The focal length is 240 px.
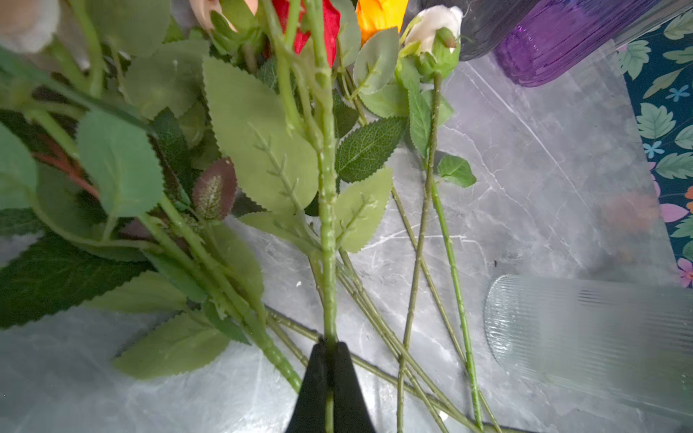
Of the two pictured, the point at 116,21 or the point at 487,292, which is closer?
the point at 116,21

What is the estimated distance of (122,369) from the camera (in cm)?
11.7

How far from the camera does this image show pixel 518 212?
10.91 inches

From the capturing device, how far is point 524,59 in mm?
296

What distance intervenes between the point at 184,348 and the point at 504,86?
417mm

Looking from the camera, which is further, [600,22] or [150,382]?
[600,22]

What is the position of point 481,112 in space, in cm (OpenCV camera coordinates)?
(17.3, -11.6, 28.0)

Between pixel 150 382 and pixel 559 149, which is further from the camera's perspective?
pixel 559 149

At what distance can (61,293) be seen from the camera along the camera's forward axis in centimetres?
8.1

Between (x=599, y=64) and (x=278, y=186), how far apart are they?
0.698 m

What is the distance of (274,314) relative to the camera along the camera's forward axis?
0.493ft

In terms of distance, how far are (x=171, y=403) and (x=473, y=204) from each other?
27.7 centimetres

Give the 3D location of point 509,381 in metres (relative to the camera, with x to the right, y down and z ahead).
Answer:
(0.167, 0.143, 0.228)

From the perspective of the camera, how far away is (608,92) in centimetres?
45.9

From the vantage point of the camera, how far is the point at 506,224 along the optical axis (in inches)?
10.39

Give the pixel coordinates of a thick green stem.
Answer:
(327,224)

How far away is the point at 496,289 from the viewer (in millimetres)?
239

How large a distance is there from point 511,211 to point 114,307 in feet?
1.140
